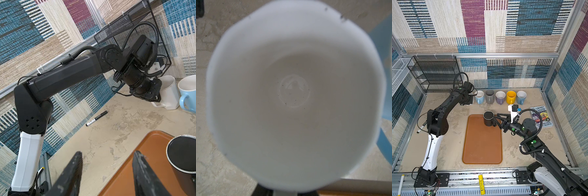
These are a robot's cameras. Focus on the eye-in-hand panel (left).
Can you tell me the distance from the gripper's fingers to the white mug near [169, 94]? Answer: About 16.4 in.
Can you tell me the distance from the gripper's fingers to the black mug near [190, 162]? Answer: About 8.8 in.
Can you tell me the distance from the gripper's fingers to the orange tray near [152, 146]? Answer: About 14.3 in.
